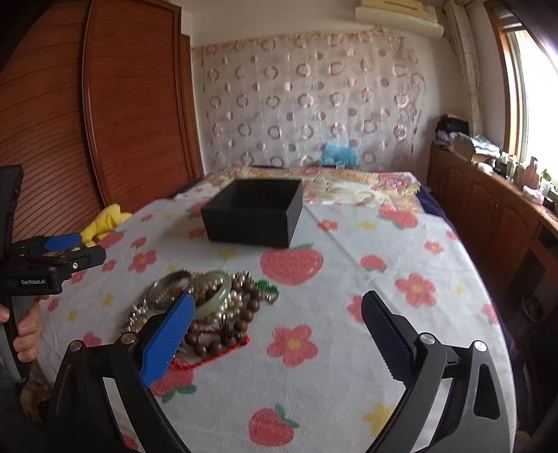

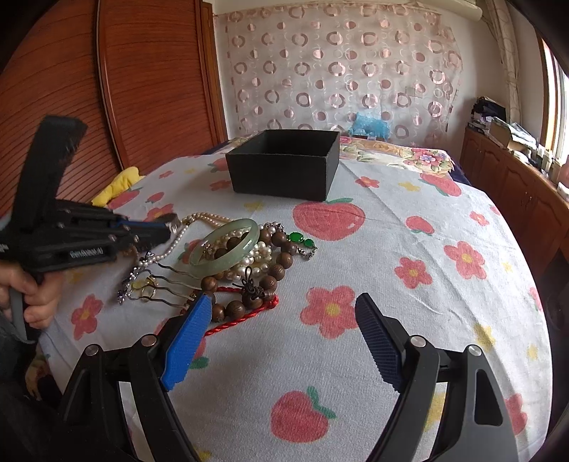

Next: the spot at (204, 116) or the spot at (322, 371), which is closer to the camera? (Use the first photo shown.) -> The spot at (322, 371) is the nearer one.
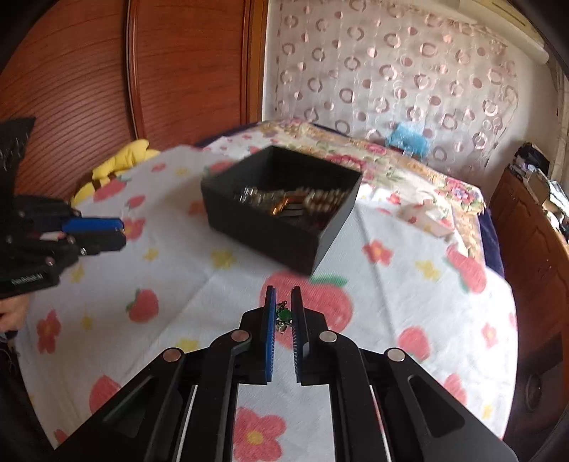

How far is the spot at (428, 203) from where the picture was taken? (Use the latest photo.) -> Approximately 0.833m.
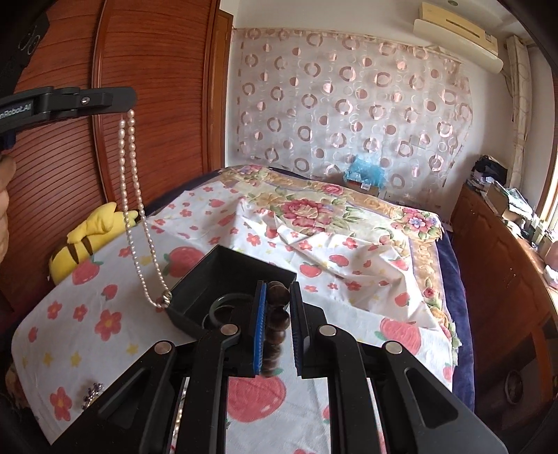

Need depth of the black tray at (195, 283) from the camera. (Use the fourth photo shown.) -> Approximately 0.282m.
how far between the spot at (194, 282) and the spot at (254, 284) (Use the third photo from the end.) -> Estimated: 0.058m.
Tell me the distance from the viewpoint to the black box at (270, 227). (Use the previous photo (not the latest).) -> About 0.180m from the camera.
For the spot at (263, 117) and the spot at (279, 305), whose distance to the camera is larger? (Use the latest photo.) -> I think the spot at (263, 117).
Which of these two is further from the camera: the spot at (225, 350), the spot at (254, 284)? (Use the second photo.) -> My answer is the spot at (254, 284).
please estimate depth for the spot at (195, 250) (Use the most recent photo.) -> Roughly 0.388m.
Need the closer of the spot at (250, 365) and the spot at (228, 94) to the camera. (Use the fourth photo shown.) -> The spot at (250, 365).
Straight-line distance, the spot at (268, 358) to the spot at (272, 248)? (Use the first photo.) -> Approximately 0.163m.
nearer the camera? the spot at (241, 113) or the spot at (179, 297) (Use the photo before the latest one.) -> The spot at (179, 297), I think.
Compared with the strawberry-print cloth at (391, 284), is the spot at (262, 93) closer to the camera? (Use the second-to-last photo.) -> No
